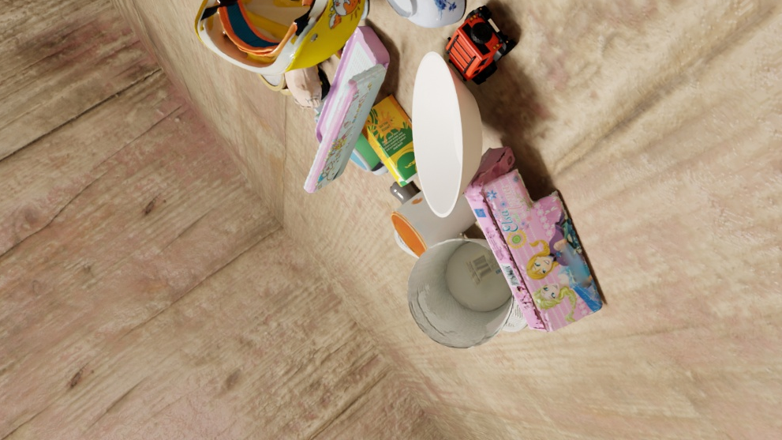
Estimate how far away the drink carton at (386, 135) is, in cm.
102.7
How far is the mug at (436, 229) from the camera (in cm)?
99.7
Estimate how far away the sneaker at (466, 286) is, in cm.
108.5
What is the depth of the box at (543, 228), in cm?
83.1
